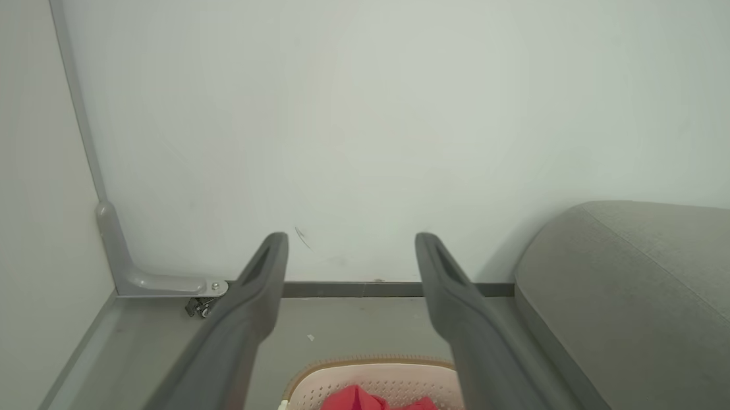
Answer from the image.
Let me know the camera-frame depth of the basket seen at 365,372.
47.8 cm

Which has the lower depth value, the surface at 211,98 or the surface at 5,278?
the surface at 5,278

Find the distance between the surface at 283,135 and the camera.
55.7 cm

